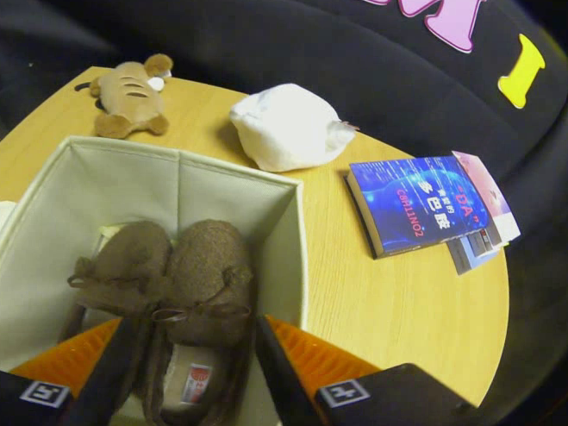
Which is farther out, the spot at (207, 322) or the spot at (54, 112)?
The spot at (54, 112)
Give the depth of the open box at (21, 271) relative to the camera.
Around 0.129 m
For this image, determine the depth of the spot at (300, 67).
Around 0.574 m
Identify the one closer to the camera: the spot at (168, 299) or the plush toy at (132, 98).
The spot at (168, 299)
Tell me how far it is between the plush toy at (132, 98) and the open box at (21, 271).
Around 0.376 m
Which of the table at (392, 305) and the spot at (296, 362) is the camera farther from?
The table at (392, 305)
